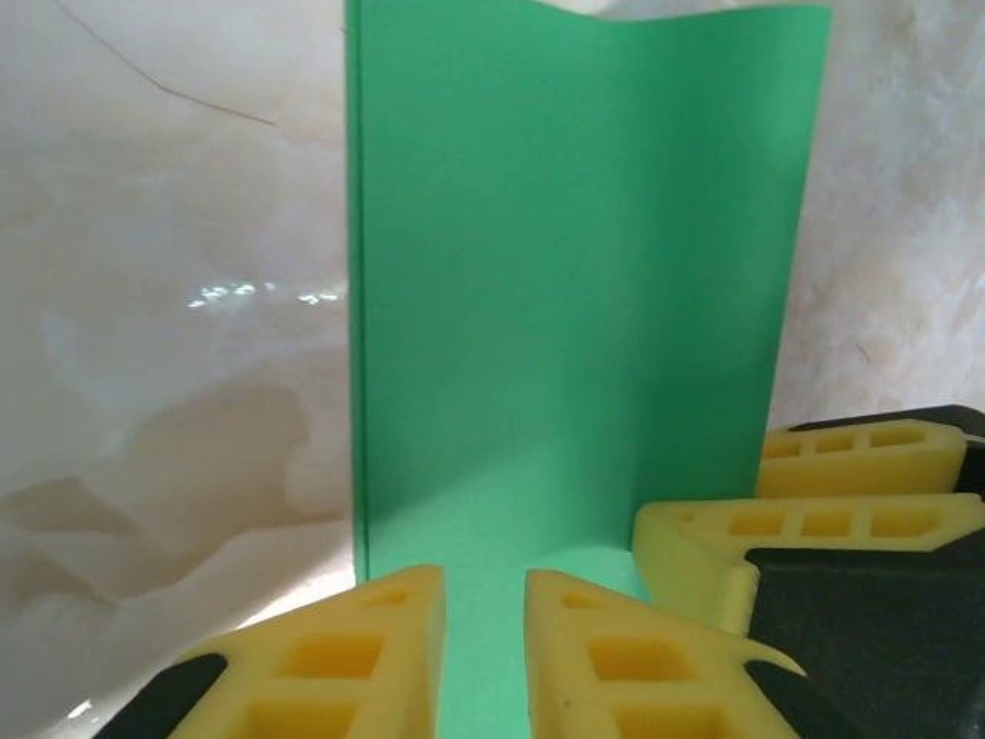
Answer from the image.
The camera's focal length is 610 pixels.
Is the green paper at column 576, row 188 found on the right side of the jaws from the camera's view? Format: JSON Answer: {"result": true}
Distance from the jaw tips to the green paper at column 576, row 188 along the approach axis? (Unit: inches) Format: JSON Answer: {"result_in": 2}
